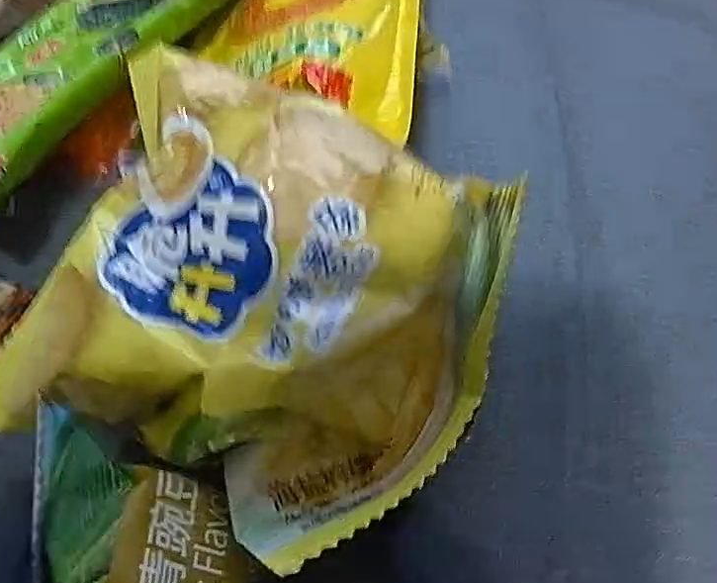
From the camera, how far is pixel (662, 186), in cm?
The camera sees pixel (662, 186) at a depth of 18.5 centimetres.
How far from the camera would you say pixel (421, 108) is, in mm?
The z-distance from the camera to pixel (421, 108) is 201 millimetres.
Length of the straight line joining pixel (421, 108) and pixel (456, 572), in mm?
Taking depth into account, pixel (421, 108) and pixel (456, 572) are 144 millimetres apart.
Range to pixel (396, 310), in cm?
Seen from the camera, pixel (396, 310) lies at a depth of 10.2 centimetres.
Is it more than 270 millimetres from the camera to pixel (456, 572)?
no
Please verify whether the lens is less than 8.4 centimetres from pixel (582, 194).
no
